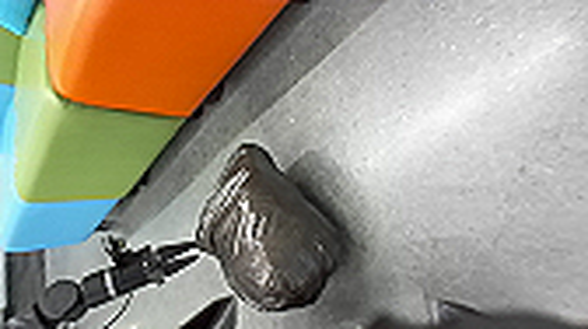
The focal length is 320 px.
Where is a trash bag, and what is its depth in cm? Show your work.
Pixel: (271, 239)
Edges: (218, 186), (316, 295)
Span in the image = √((316 − 218)² + (295 − 186)²) = 147 px
Actual span ≈ 28.1 cm
Depth = focal length × actual span / span in the image = 320 × 28.1 / 147 = 61.2 cm
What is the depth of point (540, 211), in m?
0.472
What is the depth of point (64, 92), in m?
0.742
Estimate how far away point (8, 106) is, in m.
1.308
